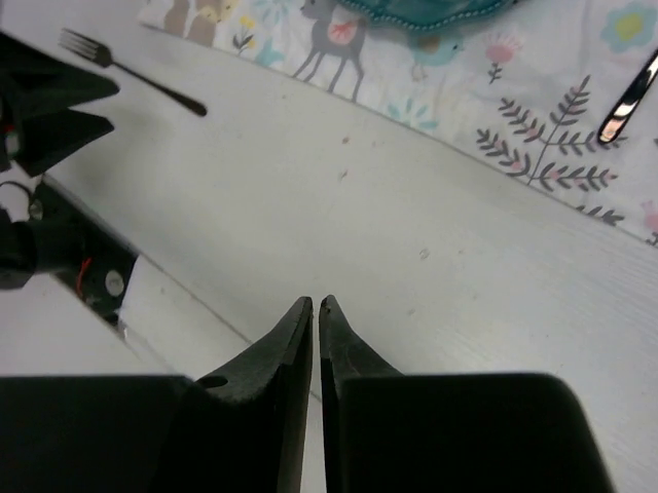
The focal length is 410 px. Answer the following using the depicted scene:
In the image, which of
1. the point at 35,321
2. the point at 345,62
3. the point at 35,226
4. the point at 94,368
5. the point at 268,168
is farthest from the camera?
the point at 35,321

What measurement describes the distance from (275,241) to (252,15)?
0.196m

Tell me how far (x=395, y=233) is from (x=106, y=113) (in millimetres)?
359

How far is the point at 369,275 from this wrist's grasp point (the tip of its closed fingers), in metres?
0.179

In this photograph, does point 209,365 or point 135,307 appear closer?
point 209,365

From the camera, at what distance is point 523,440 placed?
0.030 meters

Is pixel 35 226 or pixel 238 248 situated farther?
pixel 35 226

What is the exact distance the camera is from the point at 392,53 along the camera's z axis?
0.295m

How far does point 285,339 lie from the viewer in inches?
3.91

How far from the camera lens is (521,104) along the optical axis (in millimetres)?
259

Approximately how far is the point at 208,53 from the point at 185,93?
4.5 centimetres

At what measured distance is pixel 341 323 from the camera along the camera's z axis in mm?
112

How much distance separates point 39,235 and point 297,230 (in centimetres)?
29.6

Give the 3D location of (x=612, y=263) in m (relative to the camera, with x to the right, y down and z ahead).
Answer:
(0.173, 0.009, 0.247)

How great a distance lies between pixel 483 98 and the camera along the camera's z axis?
26.9 centimetres

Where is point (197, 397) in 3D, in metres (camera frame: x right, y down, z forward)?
(-0.011, 0.013, 0.034)

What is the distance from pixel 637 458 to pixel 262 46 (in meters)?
0.406

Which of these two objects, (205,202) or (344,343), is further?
(205,202)

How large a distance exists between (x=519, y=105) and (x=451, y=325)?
0.515 feet

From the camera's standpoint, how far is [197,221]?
1.327 ft

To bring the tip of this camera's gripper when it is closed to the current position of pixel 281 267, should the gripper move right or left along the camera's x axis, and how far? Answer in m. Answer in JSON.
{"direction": "left", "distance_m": 0.039}

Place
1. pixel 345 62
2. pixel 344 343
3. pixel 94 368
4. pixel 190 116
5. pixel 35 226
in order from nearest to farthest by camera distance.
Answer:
pixel 344 343
pixel 345 62
pixel 190 116
pixel 35 226
pixel 94 368

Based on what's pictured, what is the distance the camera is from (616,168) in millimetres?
239

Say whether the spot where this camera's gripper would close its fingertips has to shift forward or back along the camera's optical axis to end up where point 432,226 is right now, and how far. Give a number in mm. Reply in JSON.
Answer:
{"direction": "forward", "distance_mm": 148}

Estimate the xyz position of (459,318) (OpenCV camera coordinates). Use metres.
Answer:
(0.093, 0.051, 0.295)

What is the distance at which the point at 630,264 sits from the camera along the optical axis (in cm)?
24.3

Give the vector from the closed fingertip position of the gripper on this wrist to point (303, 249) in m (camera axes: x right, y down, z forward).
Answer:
(-0.018, -0.020, 0.201)
